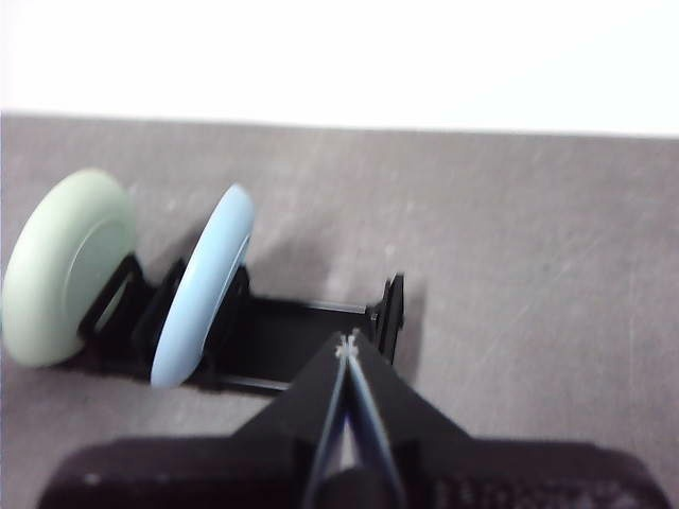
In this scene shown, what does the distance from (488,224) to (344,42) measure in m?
0.352

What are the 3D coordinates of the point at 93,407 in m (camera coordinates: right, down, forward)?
(-0.259, 0.158, 0.491)

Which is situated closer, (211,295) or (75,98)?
(211,295)

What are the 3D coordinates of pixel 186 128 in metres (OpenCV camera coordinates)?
(-0.285, -0.219, 0.847)

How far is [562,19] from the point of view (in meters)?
0.653

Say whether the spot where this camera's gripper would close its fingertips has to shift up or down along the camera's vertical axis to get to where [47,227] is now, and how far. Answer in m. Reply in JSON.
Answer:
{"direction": "up", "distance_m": 0.048}

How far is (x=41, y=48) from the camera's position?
818 mm

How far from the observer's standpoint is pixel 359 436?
0.103 metres

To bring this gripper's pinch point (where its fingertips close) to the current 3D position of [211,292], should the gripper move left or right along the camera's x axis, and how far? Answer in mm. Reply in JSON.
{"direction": "left", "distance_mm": 109}

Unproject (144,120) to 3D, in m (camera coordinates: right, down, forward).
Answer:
(-0.369, -0.241, 0.873)

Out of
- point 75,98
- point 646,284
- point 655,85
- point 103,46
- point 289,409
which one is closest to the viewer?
point 289,409

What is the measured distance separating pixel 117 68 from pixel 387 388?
0.899 meters

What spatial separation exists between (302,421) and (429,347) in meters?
0.446

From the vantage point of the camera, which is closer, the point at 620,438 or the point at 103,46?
the point at 620,438

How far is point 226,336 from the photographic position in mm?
503

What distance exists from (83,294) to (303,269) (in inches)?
9.60

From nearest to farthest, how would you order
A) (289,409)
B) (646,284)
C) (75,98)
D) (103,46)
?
(289,409) → (646,284) → (103,46) → (75,98)

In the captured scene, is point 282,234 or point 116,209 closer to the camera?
point 116,209

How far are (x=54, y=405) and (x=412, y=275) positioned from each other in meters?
0.412

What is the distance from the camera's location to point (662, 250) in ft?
1.903

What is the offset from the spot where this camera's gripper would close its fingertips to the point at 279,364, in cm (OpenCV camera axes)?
(-7.2, 9.2, 37.0)

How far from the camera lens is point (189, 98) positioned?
0.842 m

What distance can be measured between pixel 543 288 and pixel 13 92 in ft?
3.219

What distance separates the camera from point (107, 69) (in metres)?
0.828

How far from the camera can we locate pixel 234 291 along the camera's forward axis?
49.7cm

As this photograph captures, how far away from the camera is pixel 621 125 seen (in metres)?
0.744

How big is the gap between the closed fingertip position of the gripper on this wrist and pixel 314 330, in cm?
40.4
